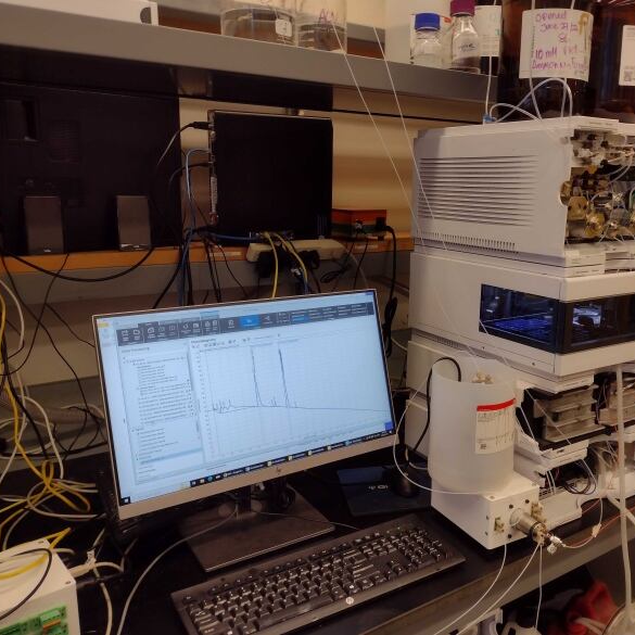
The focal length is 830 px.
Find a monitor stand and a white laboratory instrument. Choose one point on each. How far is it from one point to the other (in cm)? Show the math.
Monitor stand: at (250, 530), depth ≈ 135.4 cm
White laboratory instrument: at (543, 309), depth ≈ 133.0 cm
Difference across the image ≈ 59.2 cm
Depth difference = 135.4 − 133.0 = 2.4 cm
Distance = √(difference across the image² + depth difference²) = √(59.2² + 2.4²) = 59.2 cm
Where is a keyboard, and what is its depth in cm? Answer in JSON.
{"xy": [317, 581], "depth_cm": 121.2}
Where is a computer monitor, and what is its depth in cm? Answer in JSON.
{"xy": [240, 393], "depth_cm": 131.3}
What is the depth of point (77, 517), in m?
1.355
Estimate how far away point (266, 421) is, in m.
1.335
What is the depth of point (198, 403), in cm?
127.5
